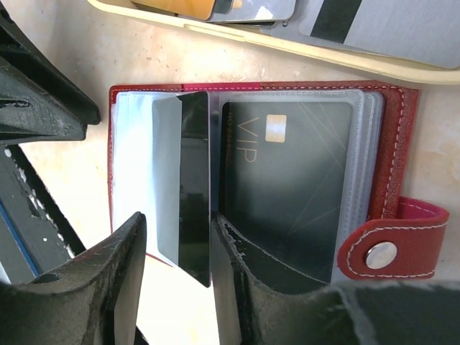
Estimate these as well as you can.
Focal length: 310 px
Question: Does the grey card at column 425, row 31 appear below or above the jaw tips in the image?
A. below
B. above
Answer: B

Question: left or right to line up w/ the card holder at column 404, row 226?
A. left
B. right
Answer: B

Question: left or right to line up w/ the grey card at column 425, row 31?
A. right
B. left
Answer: A

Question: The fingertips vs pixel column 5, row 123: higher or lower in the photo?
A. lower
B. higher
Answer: A

